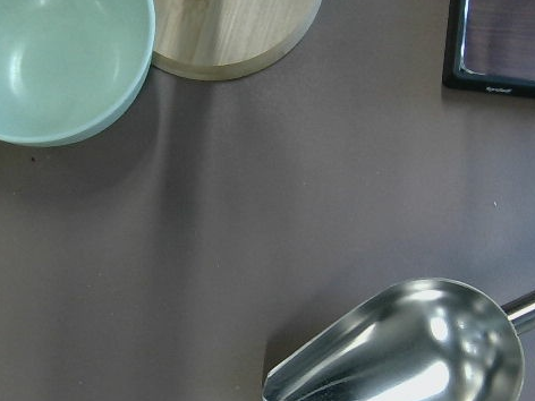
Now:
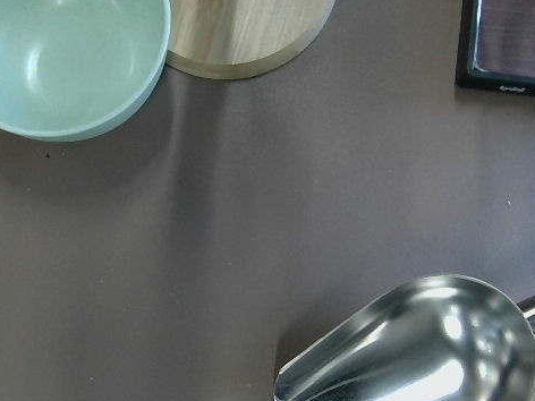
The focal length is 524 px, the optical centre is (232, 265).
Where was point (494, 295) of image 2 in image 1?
[479, 297]
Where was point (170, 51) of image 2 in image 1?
[156, 52]
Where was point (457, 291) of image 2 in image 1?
[443, 294]
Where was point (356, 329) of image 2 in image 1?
[345, 330]
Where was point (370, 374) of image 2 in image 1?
[358, 375]
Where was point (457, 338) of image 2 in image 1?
[443, 339]
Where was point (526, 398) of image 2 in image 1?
[510, 398]
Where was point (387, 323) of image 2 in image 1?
[375, 324]
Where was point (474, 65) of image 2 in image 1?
[461, 65]
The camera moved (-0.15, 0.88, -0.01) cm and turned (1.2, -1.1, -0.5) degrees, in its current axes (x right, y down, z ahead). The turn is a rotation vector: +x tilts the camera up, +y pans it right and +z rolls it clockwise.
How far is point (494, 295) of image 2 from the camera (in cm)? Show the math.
Match in image 1: (479, 297)
Lens distortion: small
Without the rotation = (479, 297) rotated by (-1.2, 1.1, 0.5) degrees = (491, 311)
Shift in y = 311 - 295 = 16 px
Pixels from centre = 311 - 265 = 46 px
Depth = (focal length * move down - pixels from centre * move ahead) / shift = (524 * 0.88 - 46 * (-0.01)) / 16 = (461.12 - (-0.46)) / 16 = 461.58 / 16 = 28.8 cm
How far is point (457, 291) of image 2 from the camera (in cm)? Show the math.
Match in image 1: (443, 294)
Lens distortion: small
Without the rotation = (443, 294) rotated by (-1.2, 1.1, 0.5) degrees = (455, 307)
Shift in y = 307 - 291 = 16 px
Pixels from centre = 307 - 265 = 42 px
Depth = (focal length * move down - pixels from centre * move ahead) / shift = (524 * 0.88 - 42 * (-0.01)) / 16 = (461.12 - (-0.42)) / 16 = 461.54 / 16 = 28.8 cm
